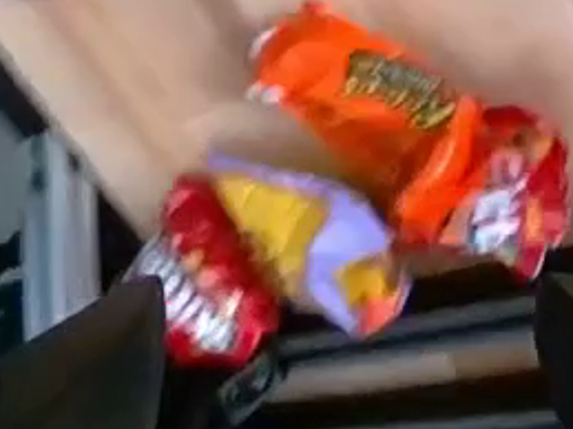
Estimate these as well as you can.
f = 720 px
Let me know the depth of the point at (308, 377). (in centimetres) 30.6 cm
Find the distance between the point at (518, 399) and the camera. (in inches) 10.4 in
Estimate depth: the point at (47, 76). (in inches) 10.0 in
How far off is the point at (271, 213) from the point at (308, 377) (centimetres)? 10.2 cm
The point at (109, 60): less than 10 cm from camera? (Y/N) N
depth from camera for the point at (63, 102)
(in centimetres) 26.1 cm
